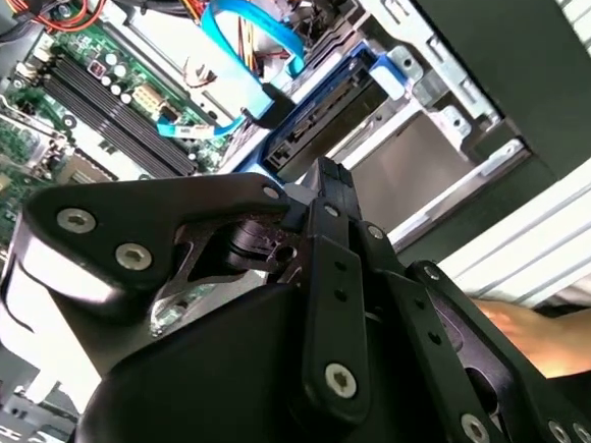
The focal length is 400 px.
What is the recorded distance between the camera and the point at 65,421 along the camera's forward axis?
358mm

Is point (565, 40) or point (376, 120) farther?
point (376, 120)

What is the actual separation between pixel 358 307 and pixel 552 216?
1.254 ft

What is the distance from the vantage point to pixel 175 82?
318 mm

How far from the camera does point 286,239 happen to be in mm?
116

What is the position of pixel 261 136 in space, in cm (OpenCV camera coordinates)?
(-1.7, -4.1, 19.5)

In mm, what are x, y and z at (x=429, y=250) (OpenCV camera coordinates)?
(65, 14, 195)

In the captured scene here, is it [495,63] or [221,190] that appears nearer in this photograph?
[221,190]

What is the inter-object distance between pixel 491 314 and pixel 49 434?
43.2 cm

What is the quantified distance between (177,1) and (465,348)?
248 millimetres

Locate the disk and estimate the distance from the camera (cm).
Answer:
(327, 121), 18.4 cm

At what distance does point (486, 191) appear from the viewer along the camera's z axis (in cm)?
17.9

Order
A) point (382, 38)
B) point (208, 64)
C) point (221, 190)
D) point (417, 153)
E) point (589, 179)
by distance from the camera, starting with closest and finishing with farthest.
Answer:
point (221, 190), point (208, 64), point (382, 38), point (417, 153), point (589, 179)

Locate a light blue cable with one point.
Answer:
(214, 31)

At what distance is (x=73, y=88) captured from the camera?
309mm

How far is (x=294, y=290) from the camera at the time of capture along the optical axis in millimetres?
91

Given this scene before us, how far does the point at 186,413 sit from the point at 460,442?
43 mm

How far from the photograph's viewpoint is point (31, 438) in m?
0.336

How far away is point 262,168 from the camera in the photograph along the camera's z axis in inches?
7.65
